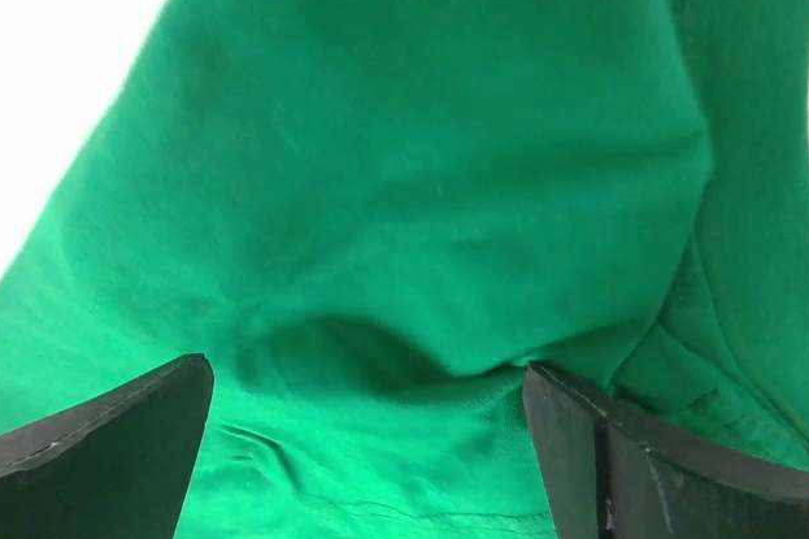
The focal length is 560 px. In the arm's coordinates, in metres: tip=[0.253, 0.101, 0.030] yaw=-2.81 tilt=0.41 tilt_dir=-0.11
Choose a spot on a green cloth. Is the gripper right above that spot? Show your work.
Green cloth: at (408, 191)
Where the gripper would land: (393, 330)
Error right in the picture ≈ 0.004 m
Error up in the picture ≈ 0.046 m
Picture right, in the arm's axes = (cos(yaw), sin(yaw)) = (cos(-2.81), sin(-2.81)) = (-0.946, -0.326)
Picture up, in the arm's axes = (-sin(yaw), cos(yaw)) = (0.326, -0.946)
Move = error right * picture right + error up * picture up = 0.004 * (-0.946, -0.326) + 0.046 * (0.326, -0.946) = (0.011, -0.045) m
Goal = tip + move = (0.253, 0.101) + (0.011, -0.045) = (0.264, 0.056) m
Length of the move = sqrt(0.011^2 + (-0.045)^2) = 0.046 m
Lined up (within 0.02 m)? 0.046 >= 0.02, so no
